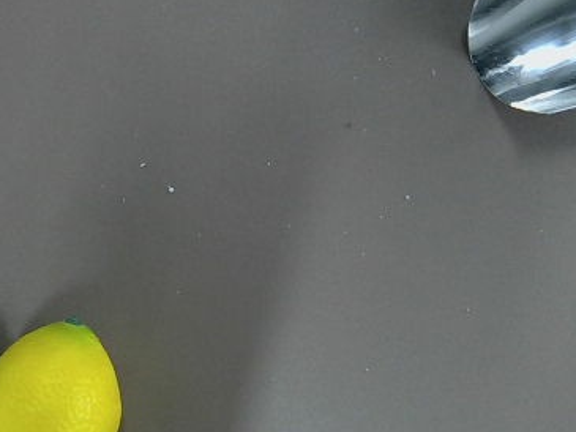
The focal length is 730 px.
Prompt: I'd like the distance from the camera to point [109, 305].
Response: 37.1 centimeters

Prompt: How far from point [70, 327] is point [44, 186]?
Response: 7.8 centimeters

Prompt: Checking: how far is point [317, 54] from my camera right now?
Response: 36.5 centimeters

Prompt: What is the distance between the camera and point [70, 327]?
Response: 34.1 centimeters

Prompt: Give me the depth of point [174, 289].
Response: 36.9 centimeters

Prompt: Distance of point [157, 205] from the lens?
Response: 36.9 centimeters

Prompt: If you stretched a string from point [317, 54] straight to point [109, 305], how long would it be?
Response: 16.5 centimeters

